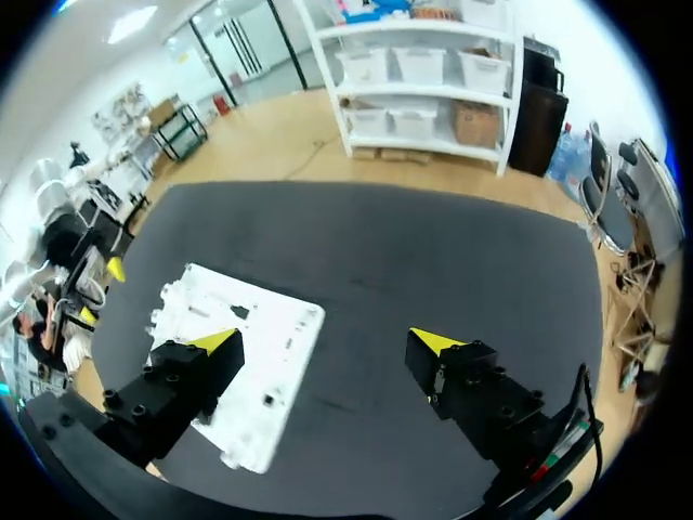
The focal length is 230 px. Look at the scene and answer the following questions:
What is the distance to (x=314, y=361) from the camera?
0.256 meters

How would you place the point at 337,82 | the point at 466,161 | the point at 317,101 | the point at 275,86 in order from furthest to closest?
the point at 275,86 > the point at 317,101 > the point at 466,161 > the point at 337,82

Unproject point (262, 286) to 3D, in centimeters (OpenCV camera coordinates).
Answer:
(-10.6, 5.0, 33.0)

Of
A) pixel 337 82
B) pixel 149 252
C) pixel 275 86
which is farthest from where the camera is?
pixel 275 86

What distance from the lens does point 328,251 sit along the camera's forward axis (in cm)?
33.2

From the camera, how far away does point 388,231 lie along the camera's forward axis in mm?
325

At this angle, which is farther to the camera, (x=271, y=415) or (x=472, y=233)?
(x=472, y=233)

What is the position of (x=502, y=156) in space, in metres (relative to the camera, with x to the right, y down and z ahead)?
(1.020, -0.585, 1.012)

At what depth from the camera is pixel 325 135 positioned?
1.678 metres

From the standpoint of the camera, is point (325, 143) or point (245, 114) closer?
point (325, 143)

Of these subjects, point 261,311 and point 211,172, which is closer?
point 261,311

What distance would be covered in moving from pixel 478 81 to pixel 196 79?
3904 mm

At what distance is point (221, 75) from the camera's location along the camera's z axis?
2.335m

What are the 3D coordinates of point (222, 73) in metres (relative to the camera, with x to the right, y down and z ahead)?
(-1.659, -2.692, 2.316)

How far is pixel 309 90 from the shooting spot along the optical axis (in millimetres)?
2449

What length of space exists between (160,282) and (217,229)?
18.8cm

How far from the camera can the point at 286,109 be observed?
220.6 centimetres

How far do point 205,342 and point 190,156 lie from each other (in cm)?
318.9

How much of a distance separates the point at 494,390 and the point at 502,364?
22.6 cm

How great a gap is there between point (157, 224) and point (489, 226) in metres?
0.801

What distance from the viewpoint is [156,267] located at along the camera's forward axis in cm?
43.6

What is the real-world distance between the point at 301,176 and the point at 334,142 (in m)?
0.406

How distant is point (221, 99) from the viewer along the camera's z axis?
2.595 m
